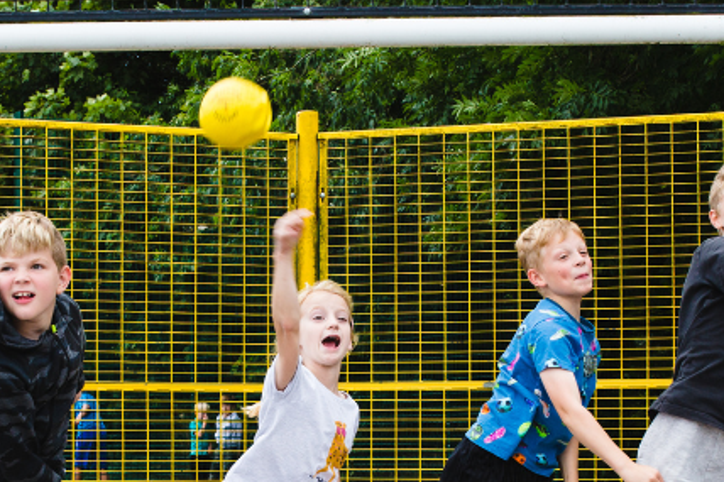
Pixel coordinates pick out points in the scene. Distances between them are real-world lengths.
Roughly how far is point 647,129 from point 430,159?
60.5 inches

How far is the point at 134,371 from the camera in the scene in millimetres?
7033

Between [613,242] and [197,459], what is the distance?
2.20 metres

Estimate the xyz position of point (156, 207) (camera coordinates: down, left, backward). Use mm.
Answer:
(-176, 1094, -7719)

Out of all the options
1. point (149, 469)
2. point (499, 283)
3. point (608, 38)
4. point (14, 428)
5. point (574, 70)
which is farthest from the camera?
point (574, 70)

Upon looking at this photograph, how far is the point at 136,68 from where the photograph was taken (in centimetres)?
2317

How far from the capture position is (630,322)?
6.56 meters

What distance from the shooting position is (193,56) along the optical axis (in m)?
19.1

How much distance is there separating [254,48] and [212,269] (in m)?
2.15

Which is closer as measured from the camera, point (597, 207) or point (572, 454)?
point (572, 454)

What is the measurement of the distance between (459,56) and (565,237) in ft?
33.7

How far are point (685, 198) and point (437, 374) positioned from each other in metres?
1.54

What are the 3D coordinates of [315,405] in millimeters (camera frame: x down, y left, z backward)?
(521, 147, -4485)

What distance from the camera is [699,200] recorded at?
6.35 meters

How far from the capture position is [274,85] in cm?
1656

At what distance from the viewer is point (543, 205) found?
21.2 feet

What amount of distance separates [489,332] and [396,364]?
1801 millimetres

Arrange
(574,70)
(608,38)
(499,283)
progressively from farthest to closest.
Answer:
(574,70) > (499,283) > (608,38)

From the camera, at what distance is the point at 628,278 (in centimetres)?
655

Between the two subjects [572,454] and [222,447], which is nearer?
[572,454]

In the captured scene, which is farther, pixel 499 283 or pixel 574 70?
pixel 574 70

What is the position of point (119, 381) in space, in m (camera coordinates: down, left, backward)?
(0.64, 1.10, -6.55)

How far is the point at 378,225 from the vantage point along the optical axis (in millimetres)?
10947
